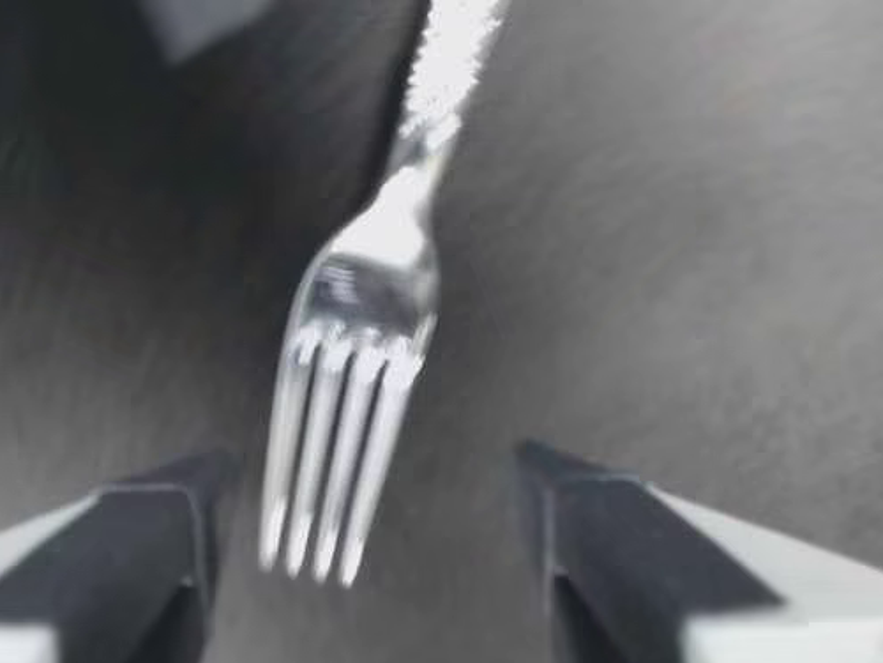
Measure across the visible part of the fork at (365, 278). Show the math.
Physical size ≈ 2.5 cm
Edges: (312, 263), (436, 299)
Apparent size = √((436 - 312)² + (299 - 263)²) = 129 px
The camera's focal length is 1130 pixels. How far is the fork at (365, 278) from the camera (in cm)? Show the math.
Depth = focal length · physical size / apparent size = 1130 · 2.5 / 129 = 21.9 cm
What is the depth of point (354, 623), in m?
0.245
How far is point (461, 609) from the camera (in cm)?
24.7
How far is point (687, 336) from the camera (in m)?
0.227
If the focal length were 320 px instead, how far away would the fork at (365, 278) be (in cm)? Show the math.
Depth = focal length · physical size / apparent size = 320 · 2.5 / 129 = 6.2 cm
